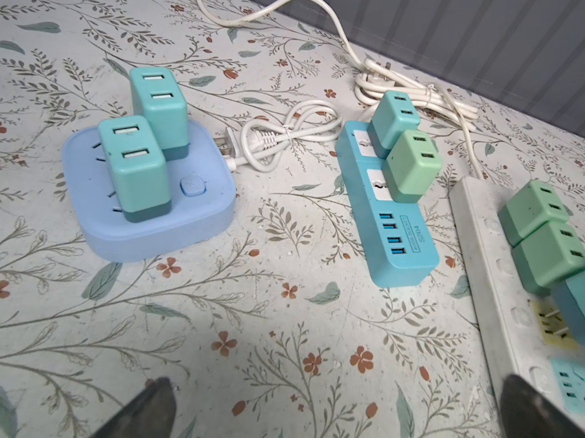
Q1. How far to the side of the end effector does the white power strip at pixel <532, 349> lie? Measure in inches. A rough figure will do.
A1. right: 6 inches

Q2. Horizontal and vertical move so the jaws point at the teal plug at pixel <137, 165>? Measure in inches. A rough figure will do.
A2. left: 4 inches, up: 1 inch

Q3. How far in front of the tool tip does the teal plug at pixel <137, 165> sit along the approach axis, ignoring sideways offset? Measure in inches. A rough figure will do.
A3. 4 inches

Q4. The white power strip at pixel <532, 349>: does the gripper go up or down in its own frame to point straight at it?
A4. down

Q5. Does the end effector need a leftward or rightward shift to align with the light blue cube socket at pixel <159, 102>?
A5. left

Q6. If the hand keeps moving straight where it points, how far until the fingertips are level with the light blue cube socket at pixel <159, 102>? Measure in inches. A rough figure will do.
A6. 6 inches

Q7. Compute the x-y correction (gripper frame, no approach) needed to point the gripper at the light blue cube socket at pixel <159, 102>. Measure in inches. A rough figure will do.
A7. left: 4 inches, up: 2 inches

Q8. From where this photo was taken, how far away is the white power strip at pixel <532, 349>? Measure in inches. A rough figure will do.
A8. 10 inches

